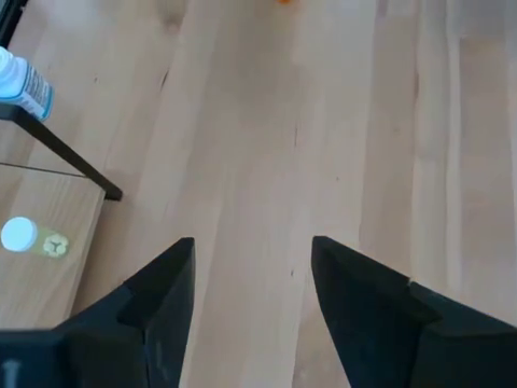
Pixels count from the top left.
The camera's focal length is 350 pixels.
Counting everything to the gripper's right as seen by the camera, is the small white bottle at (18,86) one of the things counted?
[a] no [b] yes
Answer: a
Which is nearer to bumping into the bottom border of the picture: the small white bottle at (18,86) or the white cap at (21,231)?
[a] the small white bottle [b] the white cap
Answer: b
